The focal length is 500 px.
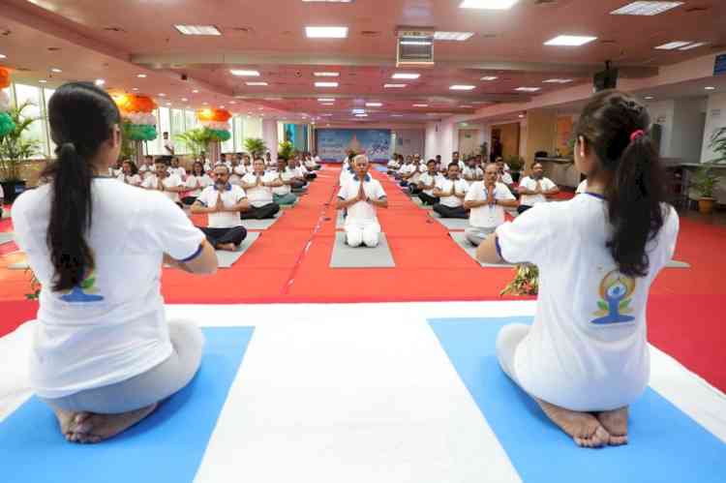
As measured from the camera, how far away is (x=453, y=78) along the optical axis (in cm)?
1377

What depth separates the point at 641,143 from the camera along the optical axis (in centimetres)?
175

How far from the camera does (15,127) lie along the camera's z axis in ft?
37.4

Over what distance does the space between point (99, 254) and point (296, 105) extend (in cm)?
2198

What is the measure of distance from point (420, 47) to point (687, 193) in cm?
878

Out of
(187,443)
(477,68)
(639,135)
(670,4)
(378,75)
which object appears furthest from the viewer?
(378,75)

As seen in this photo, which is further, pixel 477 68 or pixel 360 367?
pixel 477 68

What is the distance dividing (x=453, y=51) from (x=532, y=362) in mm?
9255

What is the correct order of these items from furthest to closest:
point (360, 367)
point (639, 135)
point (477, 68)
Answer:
point (477, 68) → point (360, 367) → point (639, 135)

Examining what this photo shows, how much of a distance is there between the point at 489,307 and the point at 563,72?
956 centimetres

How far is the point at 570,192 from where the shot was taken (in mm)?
15719

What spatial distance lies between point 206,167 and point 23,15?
43.8ft

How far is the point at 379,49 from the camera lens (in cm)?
1007

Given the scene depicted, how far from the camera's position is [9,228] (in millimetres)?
8305

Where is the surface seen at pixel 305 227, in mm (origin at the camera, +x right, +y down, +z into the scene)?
(-979, -230, 8516)

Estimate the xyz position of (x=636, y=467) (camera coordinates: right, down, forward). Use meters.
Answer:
(1.07, 0.89, 1.97)

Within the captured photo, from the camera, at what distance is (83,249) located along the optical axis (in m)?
1.81

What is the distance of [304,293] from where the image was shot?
15.5ft

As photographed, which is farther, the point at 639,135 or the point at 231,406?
the point at 231,406

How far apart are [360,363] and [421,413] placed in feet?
2.02

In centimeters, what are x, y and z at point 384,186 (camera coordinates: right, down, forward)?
(75, -190, 1723)

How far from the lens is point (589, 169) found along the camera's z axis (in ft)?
6.43

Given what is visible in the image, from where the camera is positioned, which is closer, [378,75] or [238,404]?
[238,404]
